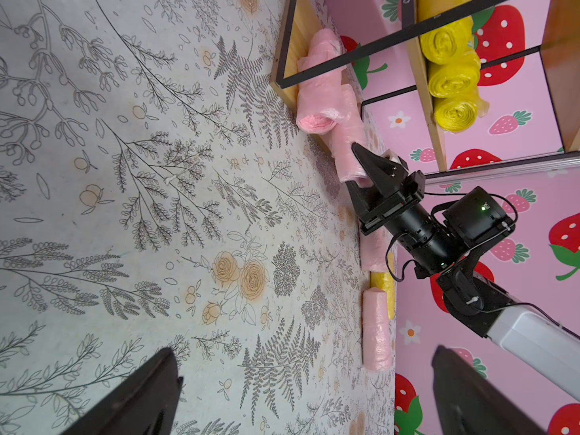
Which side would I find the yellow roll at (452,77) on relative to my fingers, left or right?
Right.
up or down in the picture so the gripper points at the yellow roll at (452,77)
It's up.
